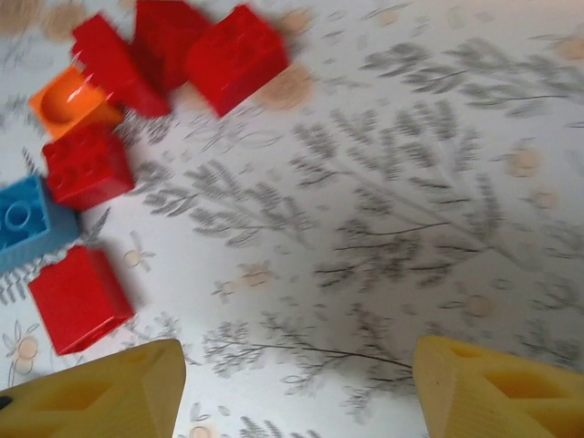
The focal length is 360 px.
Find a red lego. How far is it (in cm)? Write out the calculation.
Location: (240, 54)
Opposite edges: (196, 87), (272, 29)
Span in the image = √((272 − 196)² + (87 − 29)²) = 96 px
True span ≈ 4.7 cm
Distance from the camera = focal length × true span ÷ span in the image = 360 × 4.7 ÷ 96 = 17.6 cm
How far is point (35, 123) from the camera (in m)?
0.20
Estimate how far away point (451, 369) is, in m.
0.07
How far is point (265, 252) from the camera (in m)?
0.17
